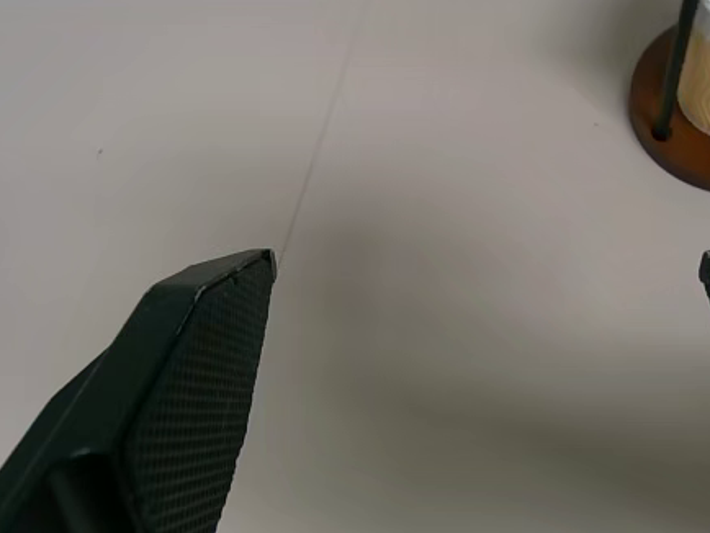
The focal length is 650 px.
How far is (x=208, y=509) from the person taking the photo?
79 mm

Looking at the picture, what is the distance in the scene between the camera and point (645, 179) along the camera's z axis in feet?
0.947

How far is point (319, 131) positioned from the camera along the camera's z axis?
34.9cm

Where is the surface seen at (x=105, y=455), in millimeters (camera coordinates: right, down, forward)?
(-22, 17, 61)

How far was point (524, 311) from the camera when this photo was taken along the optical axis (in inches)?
10.93

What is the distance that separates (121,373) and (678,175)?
27.9cm

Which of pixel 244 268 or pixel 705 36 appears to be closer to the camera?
pixel 244 268

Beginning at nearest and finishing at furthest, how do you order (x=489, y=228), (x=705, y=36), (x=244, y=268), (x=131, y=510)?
(x=131, y=510) < (x=244, y=268) < (x=705, y=36) < (x=489, y=228)

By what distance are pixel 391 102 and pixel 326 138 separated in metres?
0.040

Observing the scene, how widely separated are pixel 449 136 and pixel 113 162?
190 mm

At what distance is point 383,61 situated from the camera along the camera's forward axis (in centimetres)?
35.6

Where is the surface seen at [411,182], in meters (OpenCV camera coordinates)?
(0.029, -0.043, 0.323)

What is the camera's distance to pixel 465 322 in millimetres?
282

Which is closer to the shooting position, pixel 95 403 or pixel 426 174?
pixel 95 403

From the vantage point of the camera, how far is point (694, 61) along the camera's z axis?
0.794ft

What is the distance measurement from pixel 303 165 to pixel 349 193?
3.2 centimetres

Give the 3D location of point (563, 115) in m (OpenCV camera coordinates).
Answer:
(0.105, -0.077, 0.313)

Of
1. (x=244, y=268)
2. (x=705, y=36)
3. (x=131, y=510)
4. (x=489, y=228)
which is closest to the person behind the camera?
(x=131, y=510)

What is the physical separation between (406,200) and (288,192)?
63 mm

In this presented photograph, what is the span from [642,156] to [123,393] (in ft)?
0.937

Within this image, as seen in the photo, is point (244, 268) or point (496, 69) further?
point (496, 69)

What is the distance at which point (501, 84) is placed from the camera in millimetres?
331

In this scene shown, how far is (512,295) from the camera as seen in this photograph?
0.283 m
